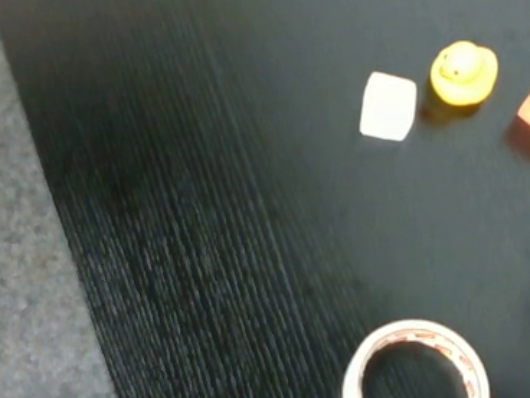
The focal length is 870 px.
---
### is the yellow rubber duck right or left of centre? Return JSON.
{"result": "right"}

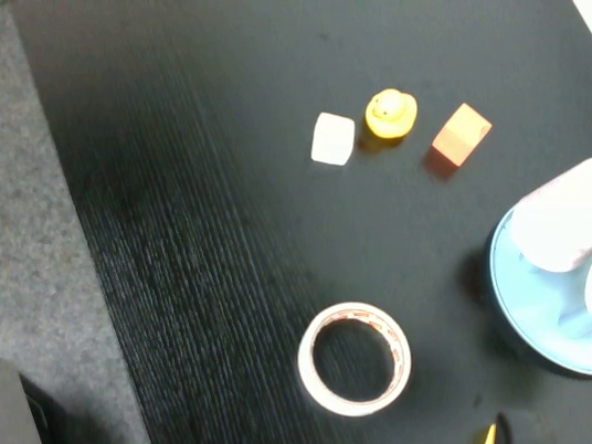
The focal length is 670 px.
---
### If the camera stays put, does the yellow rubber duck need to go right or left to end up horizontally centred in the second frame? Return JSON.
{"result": "left"}

